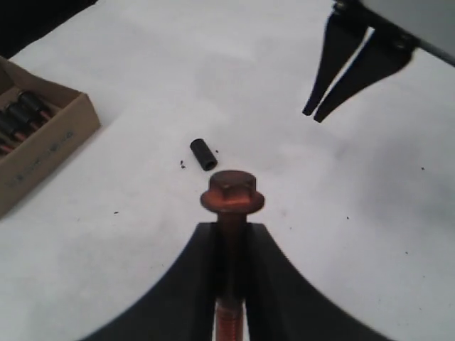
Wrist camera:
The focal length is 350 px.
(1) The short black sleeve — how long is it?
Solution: 3.5 cm
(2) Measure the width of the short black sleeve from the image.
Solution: 1.8 cm
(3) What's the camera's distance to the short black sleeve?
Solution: 35.8 cm
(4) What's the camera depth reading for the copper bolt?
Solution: 10.1 cm
